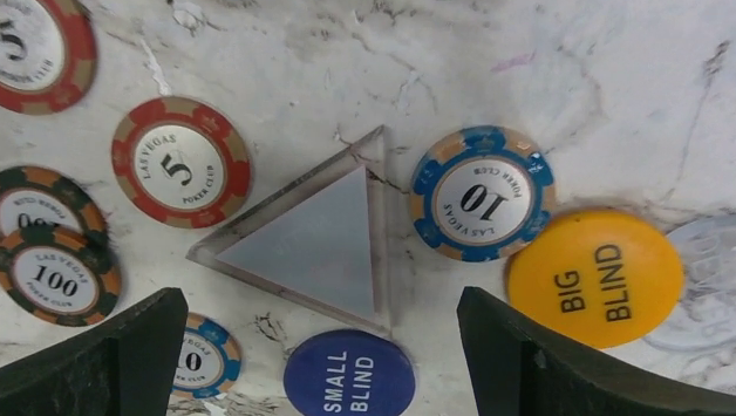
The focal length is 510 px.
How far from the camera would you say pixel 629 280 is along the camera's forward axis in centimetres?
15.3

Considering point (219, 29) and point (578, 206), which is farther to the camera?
point (578, 206)

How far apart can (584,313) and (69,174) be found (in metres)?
0.163

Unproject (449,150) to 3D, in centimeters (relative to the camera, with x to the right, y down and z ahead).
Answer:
(2.1, -1.5, 13.7)

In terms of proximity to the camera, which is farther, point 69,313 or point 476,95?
point 69,313

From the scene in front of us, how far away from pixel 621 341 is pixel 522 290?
0.037 meters

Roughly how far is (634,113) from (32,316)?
0.204m

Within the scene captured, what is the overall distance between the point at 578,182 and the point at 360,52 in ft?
0.235

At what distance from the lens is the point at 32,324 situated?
0.175 metres

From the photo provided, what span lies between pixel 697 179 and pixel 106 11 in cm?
16.6

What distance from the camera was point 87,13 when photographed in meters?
0.127

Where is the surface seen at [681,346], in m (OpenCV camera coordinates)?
(0.106, 0.047, 0.175)

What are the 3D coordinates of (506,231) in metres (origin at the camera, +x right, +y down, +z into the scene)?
(0.040, 0.007, 0.148)

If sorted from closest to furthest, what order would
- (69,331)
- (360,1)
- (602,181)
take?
(360,1), (602,181), (69,331)

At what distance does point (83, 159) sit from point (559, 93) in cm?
13.5

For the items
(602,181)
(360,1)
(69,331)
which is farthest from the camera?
(69,331)

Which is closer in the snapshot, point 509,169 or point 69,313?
point 509,169

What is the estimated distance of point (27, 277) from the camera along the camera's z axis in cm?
15.8

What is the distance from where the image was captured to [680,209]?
0.498ft

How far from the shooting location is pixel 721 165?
14.5 cm

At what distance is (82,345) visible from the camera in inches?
3.70

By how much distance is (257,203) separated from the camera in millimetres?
152

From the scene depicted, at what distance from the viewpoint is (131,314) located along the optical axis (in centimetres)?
11.5
